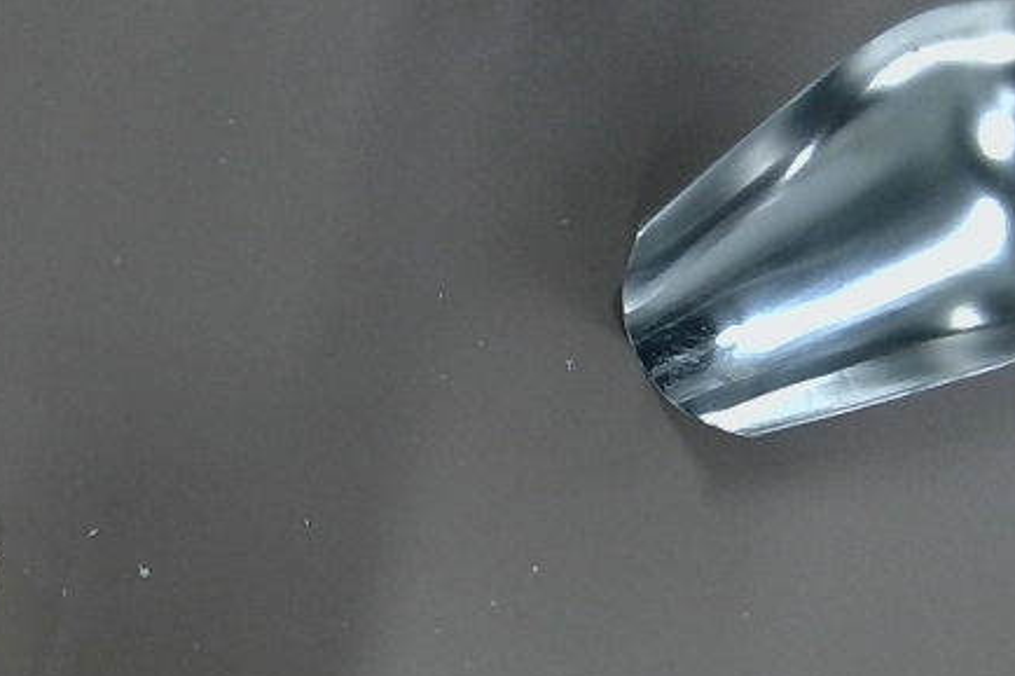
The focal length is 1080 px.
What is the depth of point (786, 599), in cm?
32.9
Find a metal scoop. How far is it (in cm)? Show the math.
Location: (896, 214)
Opposite edges: (861, 48), (985, 369)
Span in the image = √((985 - 861)² + (369 - 48)²) = 344 px
Real span ≈ 9.4 cm
Depth = focal length × real span / span in the image = 1080 × 9.4 / 344 = 29.5 cm
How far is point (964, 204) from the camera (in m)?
0.303
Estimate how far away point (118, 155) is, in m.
0.332
